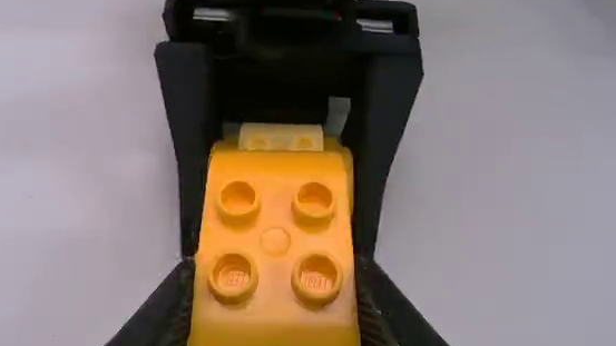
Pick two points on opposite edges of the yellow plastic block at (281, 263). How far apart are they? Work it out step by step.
Physical size ~ 3.1 cm
Opposite edges: (196, 263), (352, 263)
Apparent size = 352 - 196 = 156 px
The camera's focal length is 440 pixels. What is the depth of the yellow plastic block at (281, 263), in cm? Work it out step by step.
Depth = focal length * physical size / apparent size = 440 * 3.1 / 156 = 8.7 cm
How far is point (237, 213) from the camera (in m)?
0.090
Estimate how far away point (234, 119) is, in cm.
20.1
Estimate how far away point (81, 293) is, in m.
0.165
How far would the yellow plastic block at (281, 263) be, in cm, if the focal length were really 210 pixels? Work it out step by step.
Depth = focal length * physical size / apparent size = 210 * 3.1 / 156 = 4.2 cm
